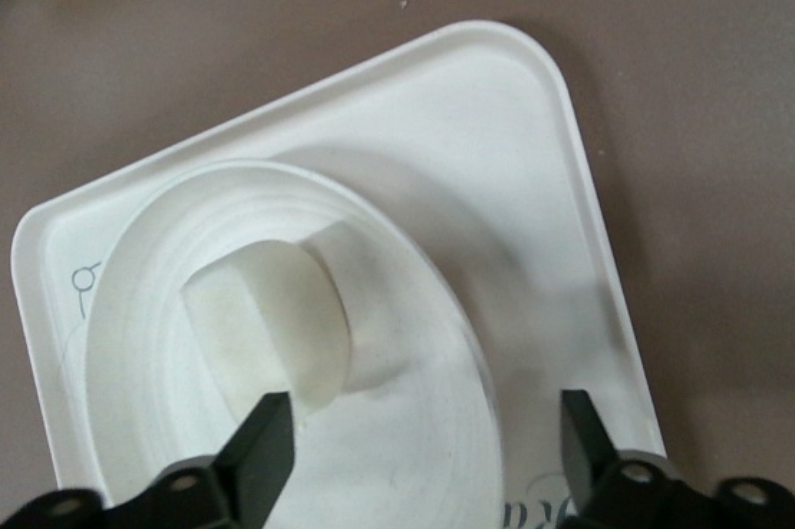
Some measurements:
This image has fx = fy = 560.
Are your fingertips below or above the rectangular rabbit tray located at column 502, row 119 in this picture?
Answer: Below
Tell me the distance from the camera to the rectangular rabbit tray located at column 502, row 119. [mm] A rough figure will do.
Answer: 191
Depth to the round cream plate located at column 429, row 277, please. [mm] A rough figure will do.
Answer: 204
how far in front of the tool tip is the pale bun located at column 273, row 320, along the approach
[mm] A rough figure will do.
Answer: 32
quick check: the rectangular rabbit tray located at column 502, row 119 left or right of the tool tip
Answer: right
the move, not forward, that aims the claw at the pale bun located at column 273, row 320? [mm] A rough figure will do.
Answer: 55 left, 17 up
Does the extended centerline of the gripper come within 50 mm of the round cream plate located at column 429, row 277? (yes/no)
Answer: Yes
